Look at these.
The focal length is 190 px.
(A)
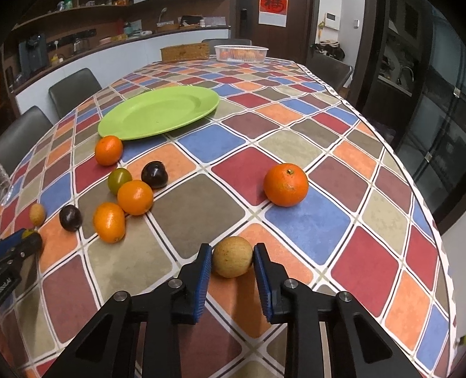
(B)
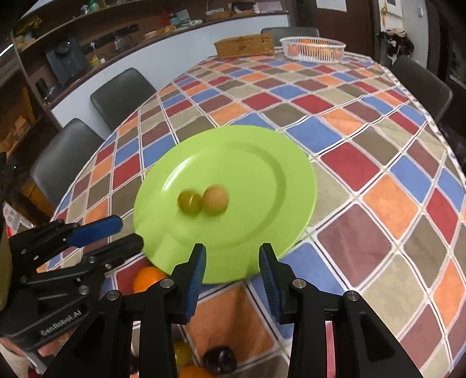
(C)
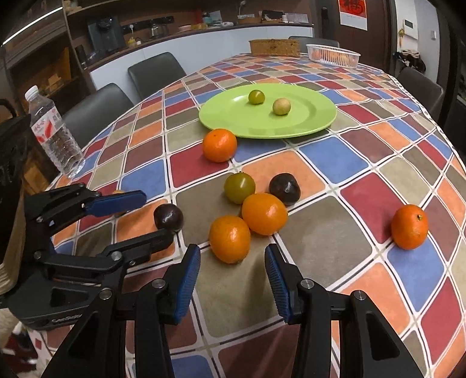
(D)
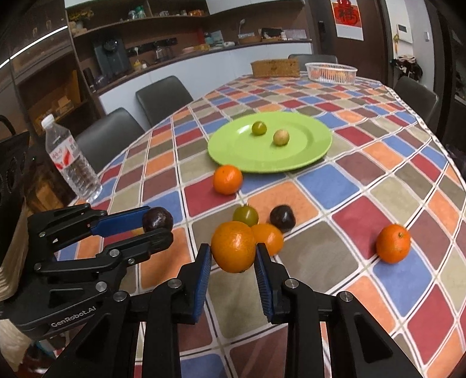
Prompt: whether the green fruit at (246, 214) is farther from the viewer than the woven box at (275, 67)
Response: no

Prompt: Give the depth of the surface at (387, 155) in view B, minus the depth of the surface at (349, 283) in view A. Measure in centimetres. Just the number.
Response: 8.8

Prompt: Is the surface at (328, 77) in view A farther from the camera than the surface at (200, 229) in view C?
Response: yes

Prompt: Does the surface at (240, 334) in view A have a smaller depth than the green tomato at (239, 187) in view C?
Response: yes

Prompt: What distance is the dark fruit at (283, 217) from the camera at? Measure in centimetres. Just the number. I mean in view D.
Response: 18.1

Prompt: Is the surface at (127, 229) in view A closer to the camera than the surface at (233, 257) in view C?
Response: no

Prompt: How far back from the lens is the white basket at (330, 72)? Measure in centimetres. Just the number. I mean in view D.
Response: 63.0

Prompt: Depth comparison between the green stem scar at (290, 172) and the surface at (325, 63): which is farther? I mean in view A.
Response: surface at (325, 63)

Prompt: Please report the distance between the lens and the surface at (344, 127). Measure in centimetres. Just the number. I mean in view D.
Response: 33.5

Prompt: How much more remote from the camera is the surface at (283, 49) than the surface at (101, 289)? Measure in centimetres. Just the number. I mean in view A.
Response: 170.9

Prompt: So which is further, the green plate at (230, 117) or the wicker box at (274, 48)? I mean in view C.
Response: wicker box

